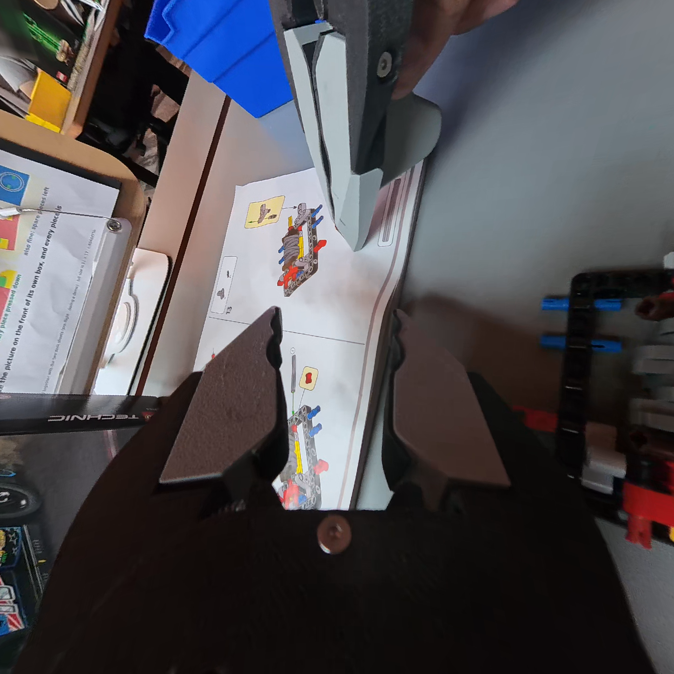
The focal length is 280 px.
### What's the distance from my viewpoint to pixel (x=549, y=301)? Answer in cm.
Looks like 11.9 cm.

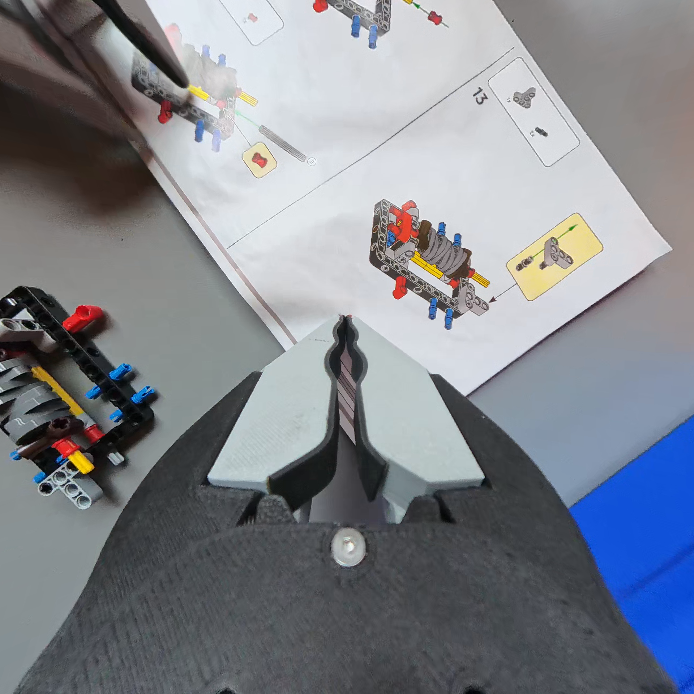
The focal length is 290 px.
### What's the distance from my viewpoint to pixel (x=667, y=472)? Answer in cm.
Looks like 14.8 cm.

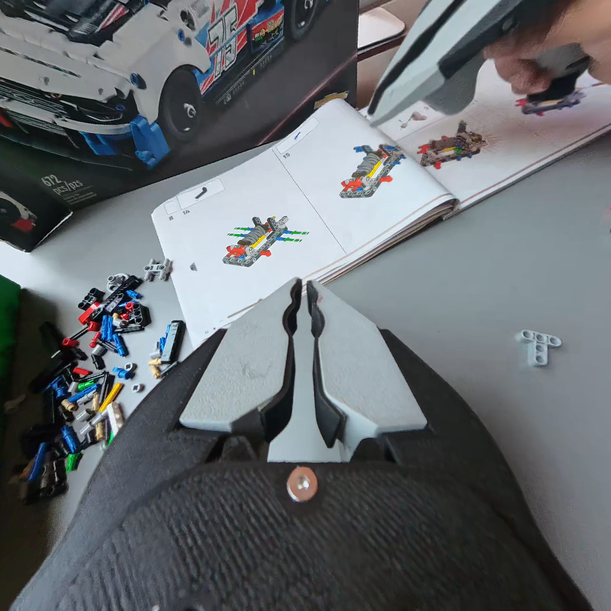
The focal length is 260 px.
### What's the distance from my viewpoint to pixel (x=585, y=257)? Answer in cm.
Looks like 20.6 cm.

